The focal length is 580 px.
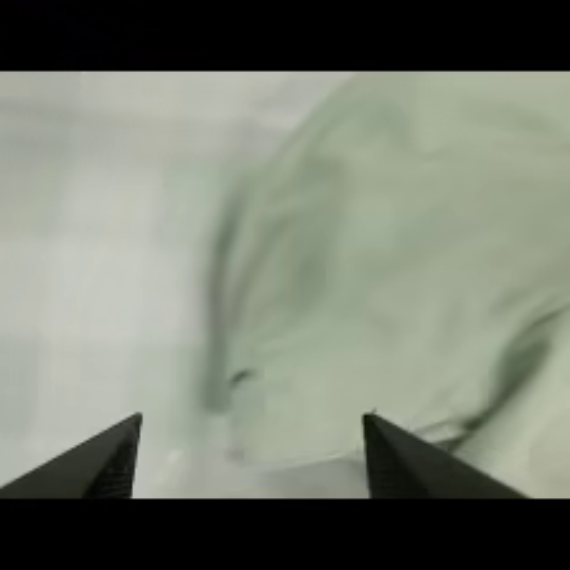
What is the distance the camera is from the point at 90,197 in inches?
10.67

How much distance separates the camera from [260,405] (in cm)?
28.4

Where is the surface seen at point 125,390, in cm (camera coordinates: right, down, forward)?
(-5.8, 3.5, 27.7)

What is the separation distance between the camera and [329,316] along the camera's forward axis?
0.288m

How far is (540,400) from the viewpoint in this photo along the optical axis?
0.991ft

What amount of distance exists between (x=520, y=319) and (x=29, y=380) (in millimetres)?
247

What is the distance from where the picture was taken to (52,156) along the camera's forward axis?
0.881 ft

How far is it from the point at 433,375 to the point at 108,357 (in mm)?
163

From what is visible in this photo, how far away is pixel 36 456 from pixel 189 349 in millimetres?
85

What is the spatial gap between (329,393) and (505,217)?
0.130 metres

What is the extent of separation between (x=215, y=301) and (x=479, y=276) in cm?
13.9

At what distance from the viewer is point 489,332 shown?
304mm

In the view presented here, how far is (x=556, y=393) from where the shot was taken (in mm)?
303

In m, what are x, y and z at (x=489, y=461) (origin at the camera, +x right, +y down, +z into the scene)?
(0.125, 0.075, 0.302)

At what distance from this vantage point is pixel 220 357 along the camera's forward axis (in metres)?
0.283

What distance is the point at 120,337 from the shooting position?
0.885 ft

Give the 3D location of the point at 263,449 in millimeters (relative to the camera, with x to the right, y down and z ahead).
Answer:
(8, 65, 287)

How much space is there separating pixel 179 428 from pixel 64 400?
0.181ft
